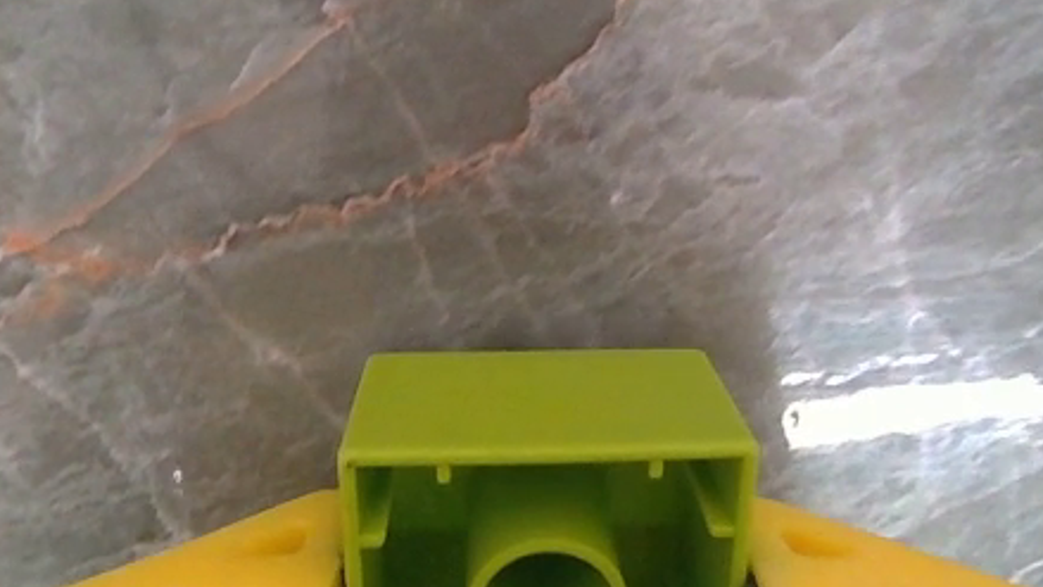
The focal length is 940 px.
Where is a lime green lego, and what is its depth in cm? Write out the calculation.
Position in the image: (547, 505)
Edge pixels: (345, 557), (747, 557)
Apparent span = 747 - 345 = 402 px
True span: about 3.2 cm
Depth = focal length * true span / apparent span = 940 * 3.2 / 402 = 7.5 cm
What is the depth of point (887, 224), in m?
0.09
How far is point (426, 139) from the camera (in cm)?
8.7
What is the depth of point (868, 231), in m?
0.09
